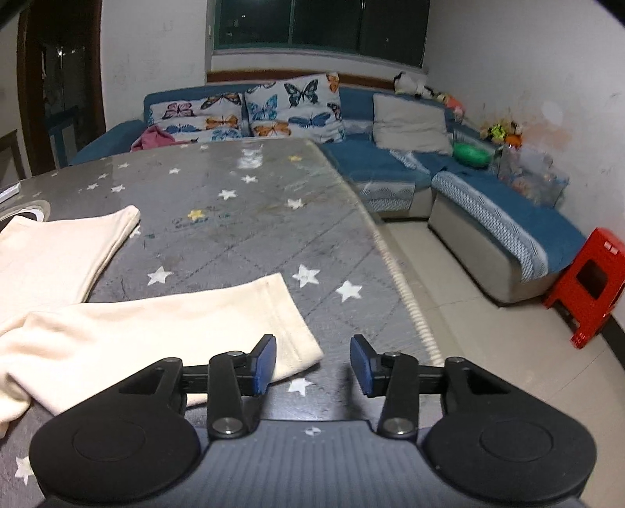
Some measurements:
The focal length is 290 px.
Q: Which one is farther, camera-wise: the grey star-patterned table at 242,235 or the spot at 471,134?
A: spot at 471,134
Q: Which of the two, the spot at 391,235 or the spot at 382,159, is further from the camera?
A: spot at 382,159
Q: What's the distance to the spot at 254,310 from the camera position? (Unit: inches) Round it. Digits only.
A: 8
Q: How far do you reckon the spot at 254,310 is from the grey star-patterned table at 242,235? (Unit: inches) Round it. Digits only.
A: 4
Q: The spot at 365,355 is it farther from camera than the spot at 254,187?
A: Nope
Q: I'm checking: the spot at 263,210 further than 6 inches from the camera?
A: Yep
Q: Can you estimate how far the spot at 254,187 is from the spot at 365,355? (Unit: inches) Round it. Digits only.
A: 12
